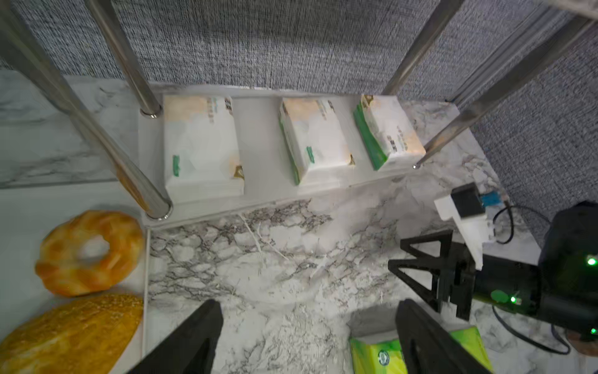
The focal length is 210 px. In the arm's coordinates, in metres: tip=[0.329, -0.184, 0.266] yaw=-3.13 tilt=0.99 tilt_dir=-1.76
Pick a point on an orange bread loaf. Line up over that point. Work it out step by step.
Orange bread loaf: pixel (71, 334)
Spot straight below the gripper: (255, 308)
Offset right in the picture ≈ -0.189 m
Offset up in the picture ≈ -0.021 m
Picture right, in the arm's axes = (cos(yaw), sin(yaw)) = (cos(-3.13), sin(-3.13)) = (-1.000, -0.012)
Picture up, in the arm's axes = (-sin(yaw), cos(yaw)) = (0.012, -1.000)
Move = offset right * picture right + offset up * picture up = -0.189 * (-1.000, -0.012) + (-0.021) * (0.012, -1.000) = (0.189, 0.023) m
Goal = tip + move = (0.329, -0.184) + (0.189, 0.023) = (0.518, -0.161) m
Distance to move = sqrt(0.189^2 + 0.023^2) = 0.190 m
Lined up before moving (within 0.02 m)? 0.190 >= 0.02, so no
